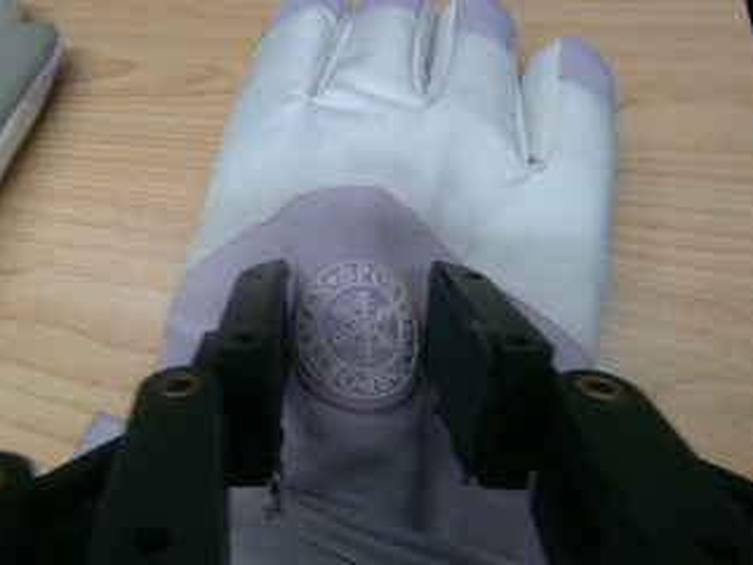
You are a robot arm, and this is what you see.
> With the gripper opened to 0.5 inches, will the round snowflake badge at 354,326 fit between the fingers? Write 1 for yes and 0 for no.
0
